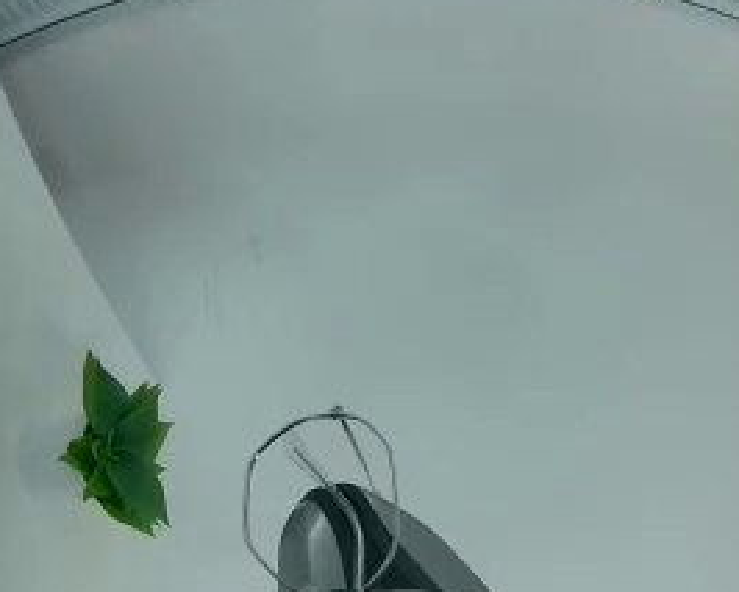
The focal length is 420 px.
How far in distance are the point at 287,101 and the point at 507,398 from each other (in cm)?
54.1

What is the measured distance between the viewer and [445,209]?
0.648m

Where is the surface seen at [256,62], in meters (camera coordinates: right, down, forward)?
(-0.149, -0.317, 0.540)

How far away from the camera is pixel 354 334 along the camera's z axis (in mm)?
640

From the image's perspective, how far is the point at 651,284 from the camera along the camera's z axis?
62.9 cm

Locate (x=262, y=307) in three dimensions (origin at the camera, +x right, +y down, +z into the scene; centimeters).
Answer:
(-16.9, 1.5, 65.7)

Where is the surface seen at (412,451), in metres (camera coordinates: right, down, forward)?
(0.066, 0.235, 0.602)

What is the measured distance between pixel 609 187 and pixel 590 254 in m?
0.114

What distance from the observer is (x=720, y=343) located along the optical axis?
0.613 meters

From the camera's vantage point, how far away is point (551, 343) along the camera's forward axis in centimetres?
62.5

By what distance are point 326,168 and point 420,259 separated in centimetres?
19.8

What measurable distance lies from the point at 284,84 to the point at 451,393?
1.656 ft

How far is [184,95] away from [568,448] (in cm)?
77.7

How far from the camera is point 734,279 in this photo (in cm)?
62.5

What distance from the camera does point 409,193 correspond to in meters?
0.647

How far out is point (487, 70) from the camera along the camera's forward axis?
555mm

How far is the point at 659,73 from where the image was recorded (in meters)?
0.532

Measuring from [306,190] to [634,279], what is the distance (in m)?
0.544
